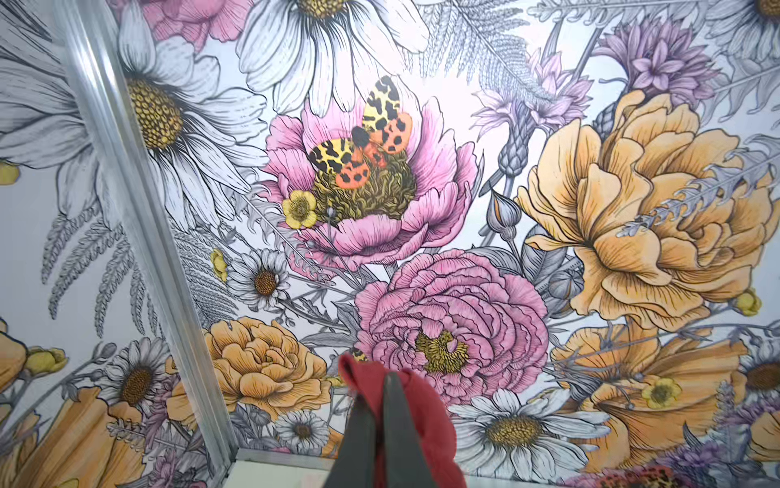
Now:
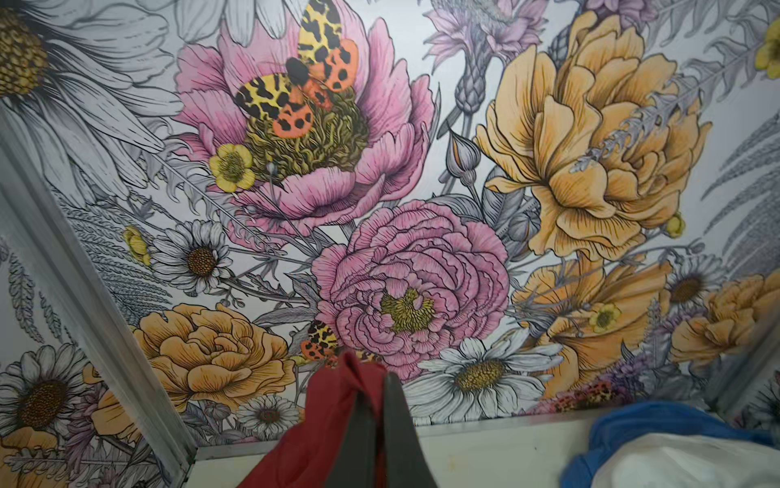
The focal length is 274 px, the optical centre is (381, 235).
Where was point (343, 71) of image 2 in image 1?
[398, 137]
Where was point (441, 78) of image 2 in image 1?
[485, 145]
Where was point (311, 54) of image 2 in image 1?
[372, 123]
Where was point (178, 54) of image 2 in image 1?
[271, 122]
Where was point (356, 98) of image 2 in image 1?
[407, 159]
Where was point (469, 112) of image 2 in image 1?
[511, 175]
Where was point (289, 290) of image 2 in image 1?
[334, 317]
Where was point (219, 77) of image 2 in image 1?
[299, 140]
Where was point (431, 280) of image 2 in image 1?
[466, 326]
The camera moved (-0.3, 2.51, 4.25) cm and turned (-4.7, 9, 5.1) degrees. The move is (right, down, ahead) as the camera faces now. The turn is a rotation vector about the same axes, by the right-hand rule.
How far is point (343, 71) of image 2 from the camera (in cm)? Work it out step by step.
In image 1: (398, 137)
Lens distortion: small, but non-square pixels can throw off triangulation
Depth ≈ 32.8 cm
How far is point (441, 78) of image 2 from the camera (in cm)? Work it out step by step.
In image 1: (485, 145)
Lens distortion: small, but non-square pixels can throw off triangulation
Depth ≈ 33.8 cm
